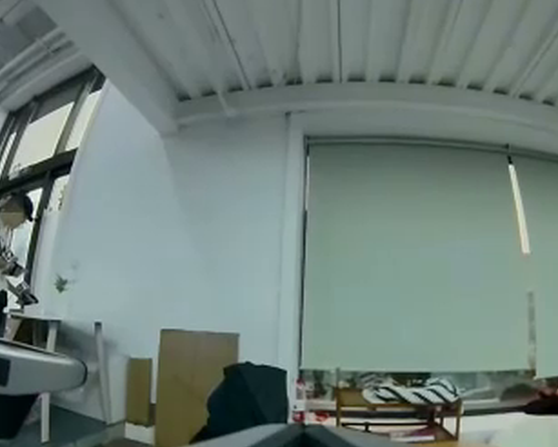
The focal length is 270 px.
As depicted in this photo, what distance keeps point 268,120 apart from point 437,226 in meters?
1.561

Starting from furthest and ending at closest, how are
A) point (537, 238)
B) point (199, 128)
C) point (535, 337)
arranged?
point (199, 128), point (537, 238), point (535, 337)

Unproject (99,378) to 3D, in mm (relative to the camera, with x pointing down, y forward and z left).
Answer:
(1003, 1549, 1302)

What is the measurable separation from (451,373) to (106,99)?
14.328 ft

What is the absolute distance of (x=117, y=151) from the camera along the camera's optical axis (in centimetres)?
259.2

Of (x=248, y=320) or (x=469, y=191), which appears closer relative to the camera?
(x=248, y=320)

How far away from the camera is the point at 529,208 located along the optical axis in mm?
1718

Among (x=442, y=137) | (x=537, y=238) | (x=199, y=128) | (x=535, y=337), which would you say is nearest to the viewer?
(x=535, y=337)

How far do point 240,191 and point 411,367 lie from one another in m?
1.755

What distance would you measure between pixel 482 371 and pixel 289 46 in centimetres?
266.5

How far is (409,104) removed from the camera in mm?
1932

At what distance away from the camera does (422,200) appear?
1.928 m

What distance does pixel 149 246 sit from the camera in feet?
6.870

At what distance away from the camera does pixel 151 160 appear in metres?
2.418

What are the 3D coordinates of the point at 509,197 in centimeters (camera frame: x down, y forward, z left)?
(-30.8, 178.8, -180.8)

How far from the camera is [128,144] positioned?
2.586 metres

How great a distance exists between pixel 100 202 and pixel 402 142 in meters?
2.679

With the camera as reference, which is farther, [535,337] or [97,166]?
[97,166]

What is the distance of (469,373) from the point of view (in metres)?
1.487

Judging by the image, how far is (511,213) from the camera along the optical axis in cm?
174.0

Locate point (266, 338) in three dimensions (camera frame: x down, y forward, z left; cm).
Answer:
(72.9, 163.9, 9.2)

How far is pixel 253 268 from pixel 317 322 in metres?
0.579
